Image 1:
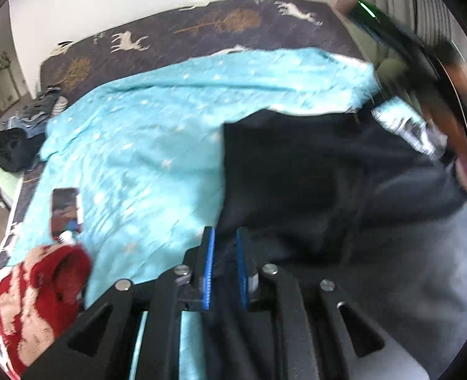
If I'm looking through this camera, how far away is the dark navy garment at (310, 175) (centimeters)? 23.1 centimetres
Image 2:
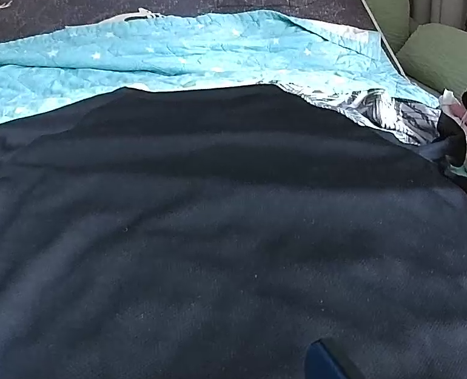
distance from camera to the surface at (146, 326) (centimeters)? 17.7 centimetres
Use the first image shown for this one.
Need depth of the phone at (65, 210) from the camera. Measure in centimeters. 32.8 centimetres
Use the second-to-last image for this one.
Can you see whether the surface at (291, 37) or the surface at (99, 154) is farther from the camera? the surface at (291, 37)
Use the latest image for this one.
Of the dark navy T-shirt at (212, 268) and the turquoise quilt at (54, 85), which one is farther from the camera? the turquoise quilt
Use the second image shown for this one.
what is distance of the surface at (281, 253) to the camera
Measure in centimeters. 23.3 centimetres
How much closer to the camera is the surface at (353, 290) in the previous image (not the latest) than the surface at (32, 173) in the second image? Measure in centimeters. 16.7 centimetres
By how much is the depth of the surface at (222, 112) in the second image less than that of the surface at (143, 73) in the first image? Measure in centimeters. 22.7 centimetres
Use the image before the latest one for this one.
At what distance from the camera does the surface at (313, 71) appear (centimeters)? 64.8 centimetres
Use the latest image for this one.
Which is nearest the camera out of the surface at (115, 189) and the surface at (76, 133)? the surface at (115, 189)
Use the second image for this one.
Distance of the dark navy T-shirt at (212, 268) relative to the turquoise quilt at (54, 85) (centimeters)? 72.1 centimetres
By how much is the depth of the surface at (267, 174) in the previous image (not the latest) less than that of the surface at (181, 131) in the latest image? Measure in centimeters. 14.5 centimetres
